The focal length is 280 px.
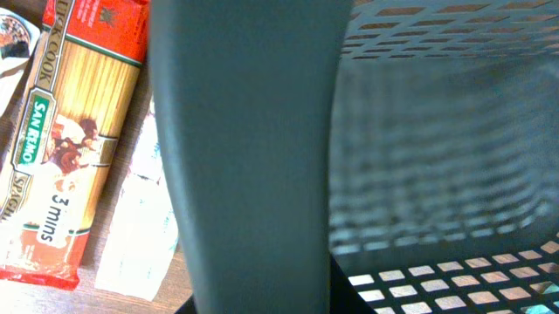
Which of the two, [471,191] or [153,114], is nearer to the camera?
[153,114]

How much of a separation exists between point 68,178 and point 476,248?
1.517 feet

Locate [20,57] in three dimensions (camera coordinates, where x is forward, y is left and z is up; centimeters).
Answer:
(25.5, 23.6, 9.1)

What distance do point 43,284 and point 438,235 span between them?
0.438 m

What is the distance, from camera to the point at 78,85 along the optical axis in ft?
0.816

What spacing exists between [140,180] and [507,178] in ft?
1.332

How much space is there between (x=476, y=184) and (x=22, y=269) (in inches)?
19.60

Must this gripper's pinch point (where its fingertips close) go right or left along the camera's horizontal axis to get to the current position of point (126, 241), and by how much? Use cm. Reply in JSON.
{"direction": "left", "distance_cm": 13.2}

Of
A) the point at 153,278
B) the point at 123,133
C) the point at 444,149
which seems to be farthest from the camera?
the point at 444,149

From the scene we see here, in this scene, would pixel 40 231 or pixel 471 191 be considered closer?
pixel 40 231

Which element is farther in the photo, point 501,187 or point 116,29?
point 501,187

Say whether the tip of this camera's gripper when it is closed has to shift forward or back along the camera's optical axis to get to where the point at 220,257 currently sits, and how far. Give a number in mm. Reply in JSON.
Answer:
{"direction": "back", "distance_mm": 43}

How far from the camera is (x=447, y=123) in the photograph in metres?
0.313

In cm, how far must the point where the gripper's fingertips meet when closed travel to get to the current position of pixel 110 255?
21.5

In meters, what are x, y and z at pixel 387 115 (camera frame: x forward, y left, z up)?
(0.301, -0.114, 0.045)

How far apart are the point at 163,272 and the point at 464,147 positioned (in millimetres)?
343

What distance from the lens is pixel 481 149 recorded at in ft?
1.070

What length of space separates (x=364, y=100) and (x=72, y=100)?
0.276m

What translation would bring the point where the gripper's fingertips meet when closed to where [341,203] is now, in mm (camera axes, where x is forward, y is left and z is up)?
(220, -69, -17)

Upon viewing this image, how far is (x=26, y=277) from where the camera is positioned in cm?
28.1

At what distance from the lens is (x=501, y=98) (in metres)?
0.315

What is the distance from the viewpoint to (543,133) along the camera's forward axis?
0.333 m

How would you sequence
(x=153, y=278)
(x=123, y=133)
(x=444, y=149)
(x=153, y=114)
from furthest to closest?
(x=444, y=149) → (x=123, y=133) → (x=153, y=278) → (x=153, y=114)

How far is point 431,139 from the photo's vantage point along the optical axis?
1.031 ft

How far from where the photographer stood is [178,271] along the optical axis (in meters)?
0.332

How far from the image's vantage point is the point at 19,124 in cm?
25.0

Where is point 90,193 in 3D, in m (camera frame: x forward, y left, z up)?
(0.278, 0.188, -0.035)
